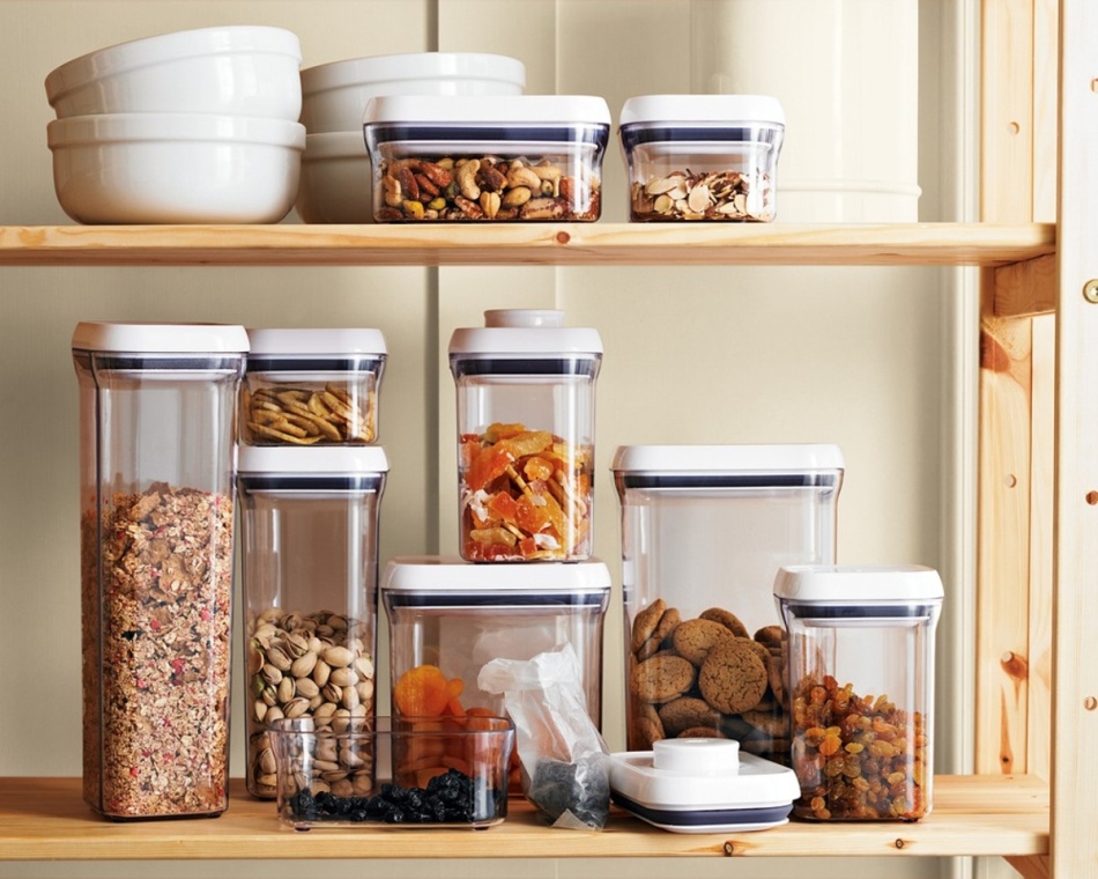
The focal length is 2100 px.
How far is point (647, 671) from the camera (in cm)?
144.3
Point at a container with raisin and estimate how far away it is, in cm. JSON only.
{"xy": [860, 688], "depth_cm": 139.7}
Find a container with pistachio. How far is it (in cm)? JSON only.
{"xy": [310, 599], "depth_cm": 145.1}
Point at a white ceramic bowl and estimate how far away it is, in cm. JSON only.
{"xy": [176, 167], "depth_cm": 138.3}
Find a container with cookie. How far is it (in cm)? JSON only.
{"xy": [716, 584], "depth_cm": 145.1}
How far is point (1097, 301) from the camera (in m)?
1.383
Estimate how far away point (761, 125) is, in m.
1.385
